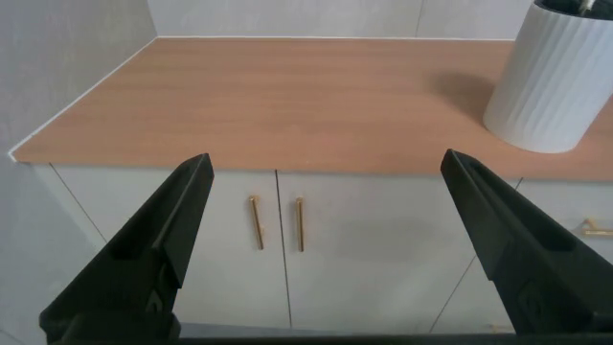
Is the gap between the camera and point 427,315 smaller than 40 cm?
no
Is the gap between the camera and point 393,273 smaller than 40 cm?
no
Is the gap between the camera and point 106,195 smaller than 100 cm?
yes
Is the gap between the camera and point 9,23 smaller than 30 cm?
no
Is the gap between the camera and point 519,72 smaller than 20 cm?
no
